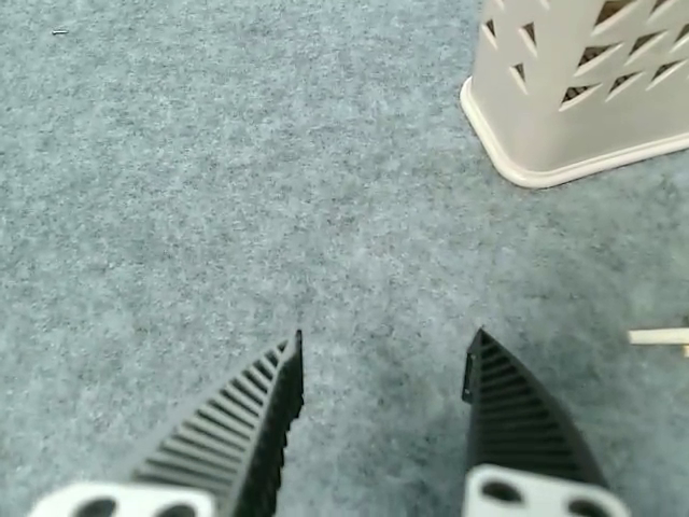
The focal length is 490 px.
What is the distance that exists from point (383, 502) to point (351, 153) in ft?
0.410

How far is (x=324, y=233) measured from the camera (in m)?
0.182

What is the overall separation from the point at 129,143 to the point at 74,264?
2.18 inches

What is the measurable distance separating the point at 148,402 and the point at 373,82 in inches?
5.96

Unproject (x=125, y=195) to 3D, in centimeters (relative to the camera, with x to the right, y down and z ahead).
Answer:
(-8.3, -2.3, 19.3)

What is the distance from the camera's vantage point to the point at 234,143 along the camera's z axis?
0.655 feet

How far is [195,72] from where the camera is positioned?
219mm

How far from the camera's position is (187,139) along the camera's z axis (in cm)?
20.3

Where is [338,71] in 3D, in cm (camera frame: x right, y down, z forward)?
(0.1, -7.9, 21.1)

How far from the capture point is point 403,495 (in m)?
0.154

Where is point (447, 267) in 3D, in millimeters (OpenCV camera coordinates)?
(40, 5, 175)

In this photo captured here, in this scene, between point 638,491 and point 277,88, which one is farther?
point 277,88

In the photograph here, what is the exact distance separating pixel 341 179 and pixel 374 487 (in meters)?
0.109

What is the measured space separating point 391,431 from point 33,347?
0.413ft

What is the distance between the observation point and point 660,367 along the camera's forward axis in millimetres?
164

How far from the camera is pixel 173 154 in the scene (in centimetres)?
20.0

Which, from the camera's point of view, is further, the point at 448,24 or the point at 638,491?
the point at 448,24

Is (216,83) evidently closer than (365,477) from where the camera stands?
No

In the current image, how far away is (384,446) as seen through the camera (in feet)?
0.520

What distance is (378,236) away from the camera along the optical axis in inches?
7.10
